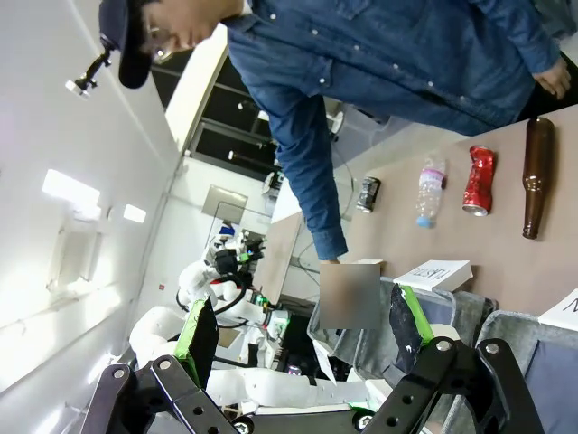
what depth is pixel (225,127) at Approximately 5.02 metres.
what depth is pixel (134,314) at Approximately 5.20 metres.
what depth is pixel (58,328) at Approximately 2.34 metres.
what depth is pixel (347,209) at Approximately 3.18 metres.
